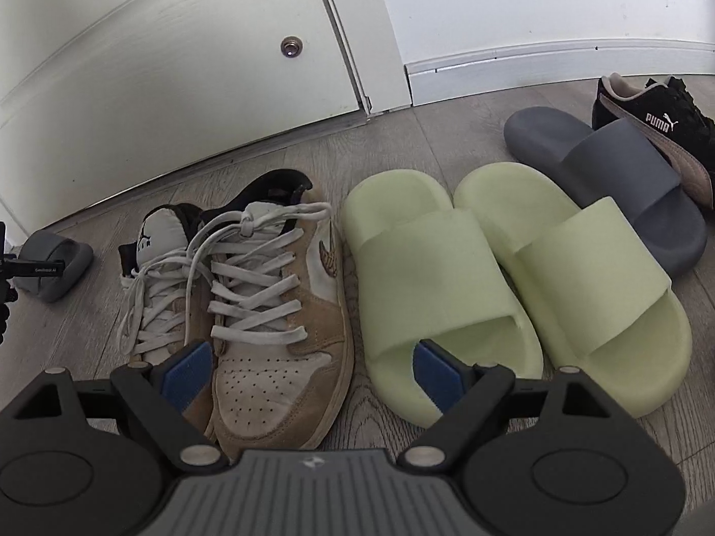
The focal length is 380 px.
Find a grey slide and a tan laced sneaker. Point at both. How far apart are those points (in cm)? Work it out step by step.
Grey slide: pixel (614, 162), depth ≈ 23.1 cm
Tan laced sneaker: pixel (283, 339), depth ≈ 21.5 cm
Offset in the image plane ≈ 28.5 cm
Depth offset = 23.1 − 21.5 = 1.6 cm
Distance = √(offset in the image plane² + depth offset²) = √(28.5² + 1.6²) = 28.5 cm
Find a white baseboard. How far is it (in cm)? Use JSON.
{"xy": [490, 70], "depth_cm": 46.6}
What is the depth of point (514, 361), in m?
0.189
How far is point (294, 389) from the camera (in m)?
0.210
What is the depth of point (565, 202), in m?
0.257
